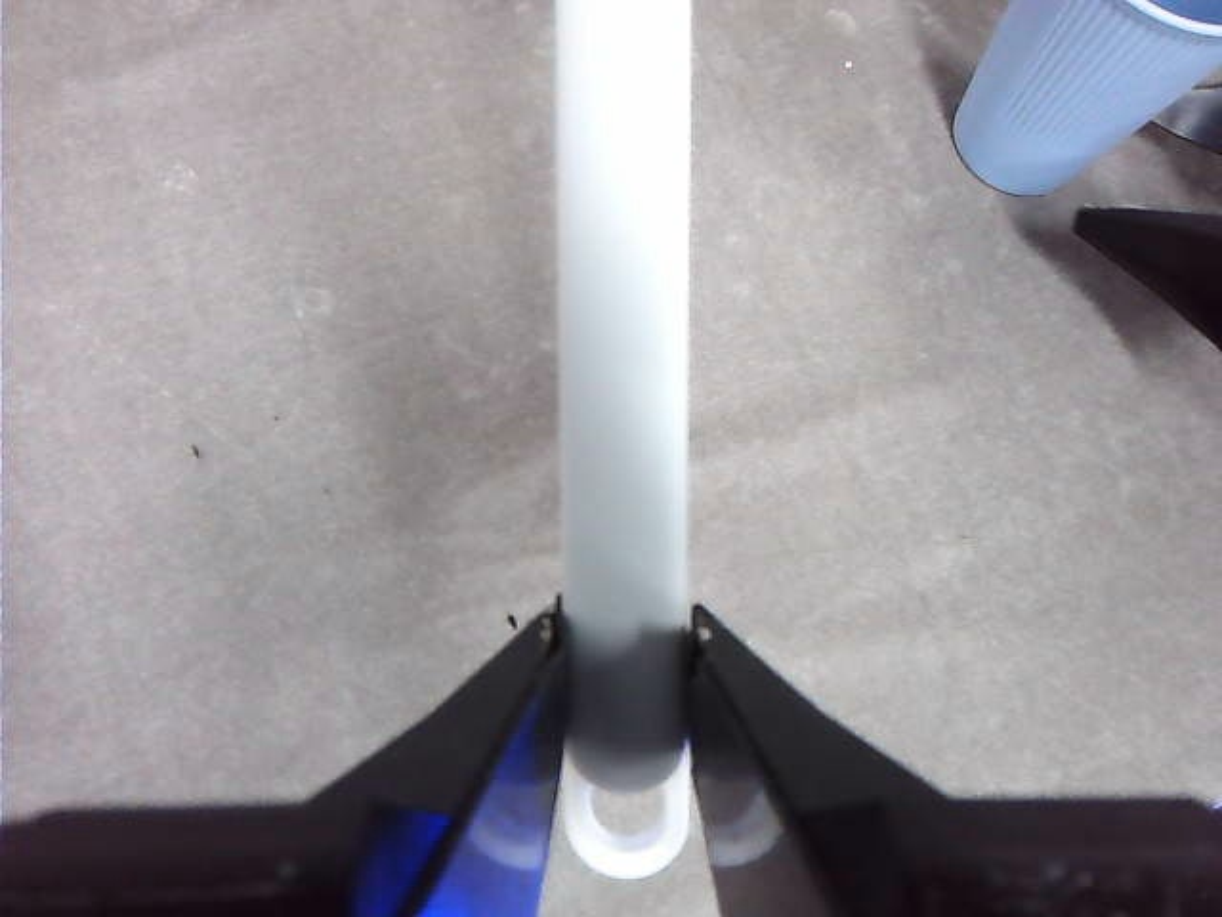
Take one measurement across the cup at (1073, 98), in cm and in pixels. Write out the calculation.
Actual size ≈ 8.1 cm
Edges: (963, 98), (1179, 98)
Size in pixels = 1179 - 963 = 216 px
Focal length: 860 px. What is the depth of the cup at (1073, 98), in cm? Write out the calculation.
Depth = focal length · actual size / size in pixels = 860 · 8.1 / 216 = 32.2 cm
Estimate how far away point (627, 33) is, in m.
0.107
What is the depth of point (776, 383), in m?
0.333
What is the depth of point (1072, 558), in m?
0.324
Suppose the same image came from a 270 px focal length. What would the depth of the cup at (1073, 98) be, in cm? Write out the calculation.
Depth = focal length · actual size / size in pixels = 270 · 8.1 / 216 = 10.1 cm
